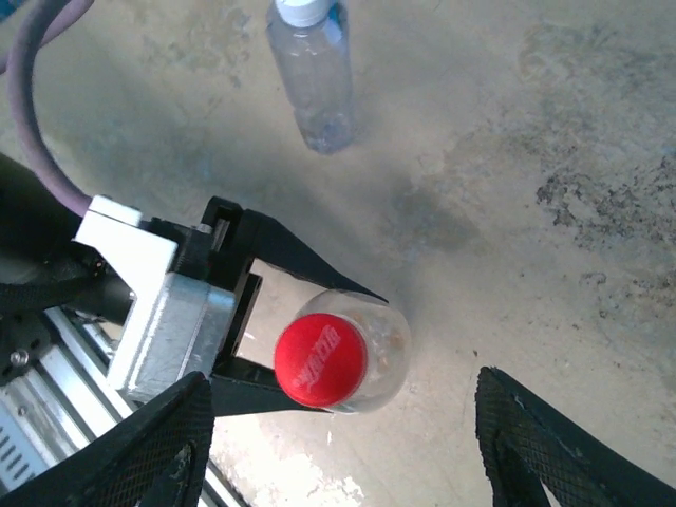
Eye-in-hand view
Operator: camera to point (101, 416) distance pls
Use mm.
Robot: 382mm
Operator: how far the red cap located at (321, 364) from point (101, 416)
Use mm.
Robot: 353mm
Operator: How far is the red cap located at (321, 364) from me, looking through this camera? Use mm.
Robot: 128mm
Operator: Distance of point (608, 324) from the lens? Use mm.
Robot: 356mm
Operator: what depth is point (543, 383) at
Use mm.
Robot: 351mm
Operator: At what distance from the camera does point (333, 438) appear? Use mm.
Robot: 358mm
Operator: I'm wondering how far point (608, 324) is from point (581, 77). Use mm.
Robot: 240mm
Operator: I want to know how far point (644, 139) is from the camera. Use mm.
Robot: 386mm
